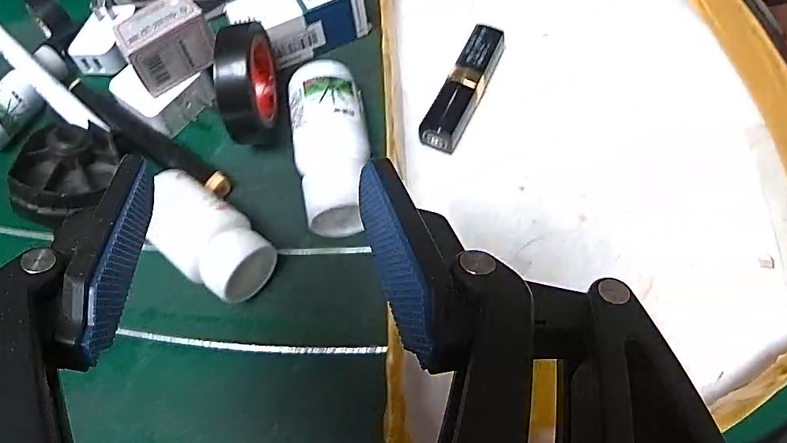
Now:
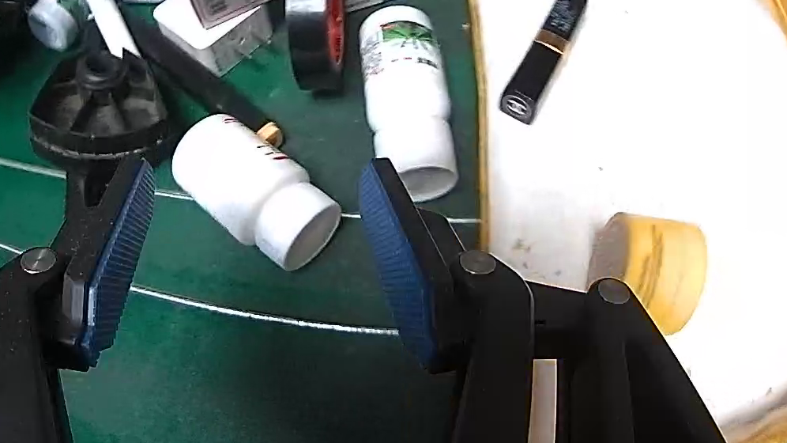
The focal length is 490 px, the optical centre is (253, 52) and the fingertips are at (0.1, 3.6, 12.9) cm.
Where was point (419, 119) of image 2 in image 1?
[340, 163]
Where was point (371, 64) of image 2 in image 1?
[296, 118]
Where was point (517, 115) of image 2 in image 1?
[437, 147]
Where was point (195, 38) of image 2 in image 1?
[145, 106]
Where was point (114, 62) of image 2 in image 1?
[79, 132]
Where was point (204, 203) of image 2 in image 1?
[161, 250]
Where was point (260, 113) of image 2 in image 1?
[208, 167]
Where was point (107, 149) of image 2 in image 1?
[76, 205]
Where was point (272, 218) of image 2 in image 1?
[208, 263]
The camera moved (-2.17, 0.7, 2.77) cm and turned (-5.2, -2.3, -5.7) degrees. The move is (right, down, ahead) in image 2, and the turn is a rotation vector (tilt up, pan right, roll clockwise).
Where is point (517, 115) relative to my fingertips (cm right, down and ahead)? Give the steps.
Match in image 1: (437, 147)
Lens distortion: too large to triangulate
Estimated depth ≈ 18.1 cm
Right of the camera ≈ 11.0 cm
Down from the camera ≈ 2.6 cm
Offset = (right, down, depth) − fingertips = (11.0, 2.6, 18.1) − (0.1, 3.6, 12.9) = (10.9, -1.0, 5.2) cm
Between the fingers? no
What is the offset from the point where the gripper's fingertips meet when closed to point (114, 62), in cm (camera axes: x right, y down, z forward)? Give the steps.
Match in image 1: (79, 132)
Lens distortion: too large to triangulate
Estimated depth ≈ 22.5 cm
Right of the camera = (x − centre x) × depth ÷ focal length = (114 − 253) × 22.5 ÷ 490 = -6.4 cm
Down from the camera = (y − centre y) × depth ÷ focal length = (62 − 52) × 22.5 ÷ 490 = 0.5 cm
Offset = (right, down, depth) − fingertips = (-6.4, 0.5, 22.5) − (0.1, 3.6, 12.9) = (-6.5, -3.1, 9.6) cm
Between the fingers? no
